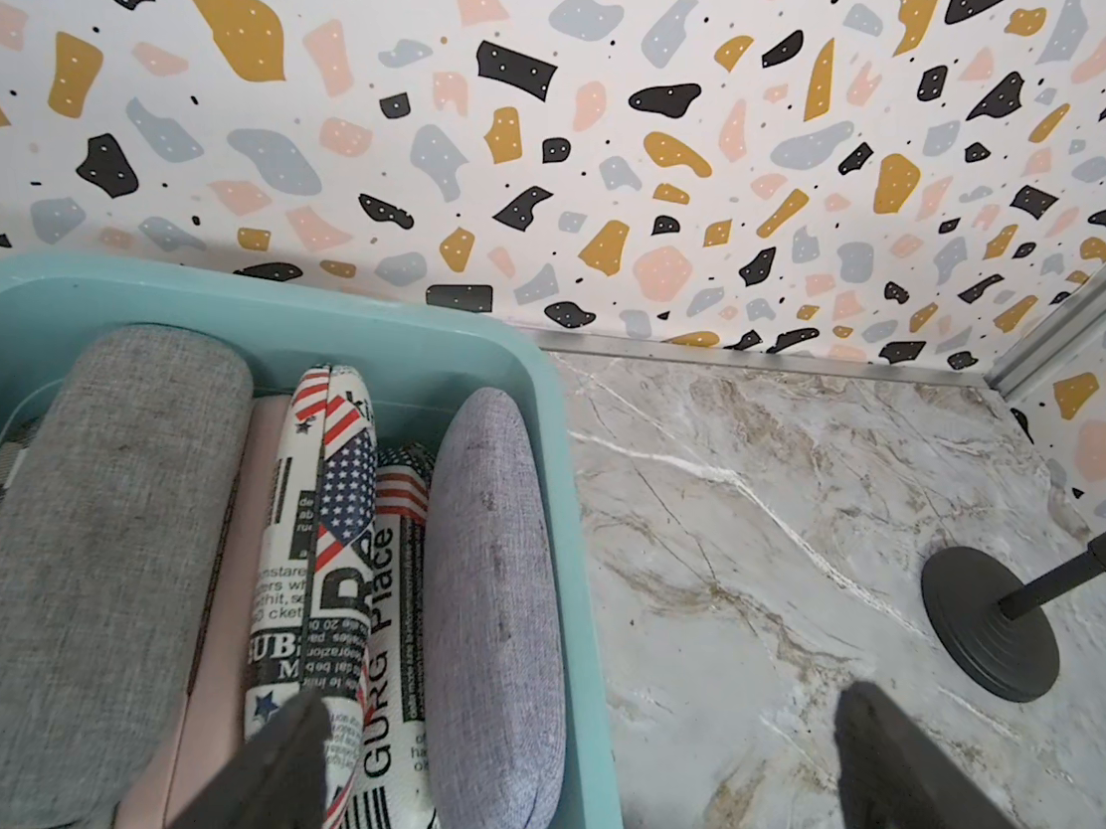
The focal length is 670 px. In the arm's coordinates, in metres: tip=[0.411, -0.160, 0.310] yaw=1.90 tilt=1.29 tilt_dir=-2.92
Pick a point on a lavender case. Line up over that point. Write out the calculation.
Lavender case: pixel (492, 619)
Spot straight below the gripper: below the picture
Error right in the picture ≈ 0.011 m
Error up in the picture ≈ 0.065 m
Picture right, in the arm's axes = (cos(yaw), sin(yaw)) = (cos(1.90), sin(1.90)) = (-0.323, 0.946)
Picture up, in the arm's axes = (-sin(yaw), cos(yaw)) = (-0.946, -0.323)
Move = error right · picture right + error up · picture up = 0.011 · (-0.323, 0.946) + 0.065 · (-0.946, -0.323) = (-0.065, -0.011) m
Goal = tip + move = (0.411, -0.160) + (-0.065, -0.011) = (0.346, -0.171) m
Distance to move = √((-0.065)² + (-0.011)²) = 0.066 m
Lined up before the move (within 0.02 m)? 0.066 ≥ 0.02, so no
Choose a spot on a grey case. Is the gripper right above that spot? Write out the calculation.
Grey case: pixel (70, 580)
Spot straight below the gripper: below the picture
Error right in the picture ≈ -0.111 m
Error up in the picture ≈ 0.061 m
Picture right, in the arm's axes = (cos(yaw), sin(yaw)) = (cos(1.90), sin(1.90)) = (-0.323, 0.946)
Picture up, in the arm's axes = (-sin(yaw), cos(yaw)) = (-0.946, -0.323)
Move = error right · picture right + error up · picture up = -0.111 · (-0.323, 0.946) + 0.061 · (-0.946, -0.323) = (-0.022, -0.125) m
Goal = tip + move = (0.411, -0.160) + (-0.022, -0.125) = (0.389, -0.285) m
Distance to move = √((-0.022)² + (-0.125)²) = 0.127 m
Lined up (within 0.02 m)? 0.127 ≥ 0.02, so no
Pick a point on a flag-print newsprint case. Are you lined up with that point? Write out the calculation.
Flag-print newsprint case: pixel (318, 550)
Spot straight below the gripper: below the picture
Error right in the picture ≈ -0.048 m
Error up in the picture ≈ 0.085 m
Picture right, in the arm's axes = (cos(yaw), sin(yaw)) = (cos(1.90), sin(1.90)) = (-0.323, 0.946)
Picture up, in the arm's axes = (-sin(yaw), cos(yaw)) = (-0.946, -0.323)
Move = error right · picture right + error up · picture up = -0.048 · (-0.323, 0.946) + 0.085 · (-0.946, -0.323) = (-0.065, -0.073) m
Goal = tip + move = (0.411, -0.160) + (-0.065, -0.073) = (0.346, -0.233) m
Distance to move = √((-0.065)² + (-0.073)²) = 0.098 m
Lined up (within 0.02 m)? 0.098 ≥ 0.02, so no
